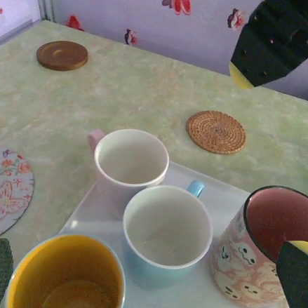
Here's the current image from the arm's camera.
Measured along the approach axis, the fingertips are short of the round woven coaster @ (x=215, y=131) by 0.383 m.
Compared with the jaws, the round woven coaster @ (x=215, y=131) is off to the right.
